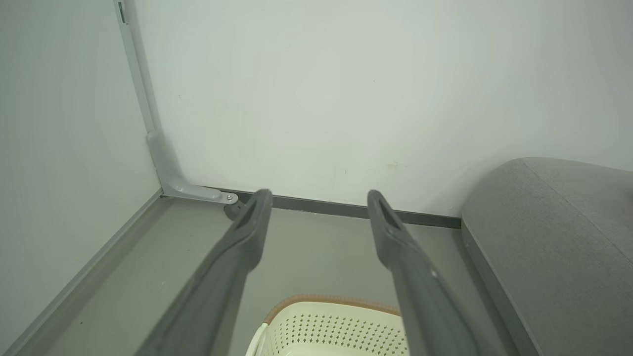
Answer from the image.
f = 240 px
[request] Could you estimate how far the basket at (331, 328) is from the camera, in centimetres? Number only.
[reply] 47.4
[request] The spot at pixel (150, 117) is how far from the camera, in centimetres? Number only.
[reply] 59.8
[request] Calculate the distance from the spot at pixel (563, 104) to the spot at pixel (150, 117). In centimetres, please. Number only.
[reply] 103.9
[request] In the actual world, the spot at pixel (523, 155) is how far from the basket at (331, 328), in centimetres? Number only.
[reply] 68.7
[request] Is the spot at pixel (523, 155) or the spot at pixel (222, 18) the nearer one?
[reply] spot at pixel (222, 18)
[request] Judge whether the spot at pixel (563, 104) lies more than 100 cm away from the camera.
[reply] no
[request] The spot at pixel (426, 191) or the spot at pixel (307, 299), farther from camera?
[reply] spot at pixel (426, 191)
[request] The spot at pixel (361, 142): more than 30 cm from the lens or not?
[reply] yes
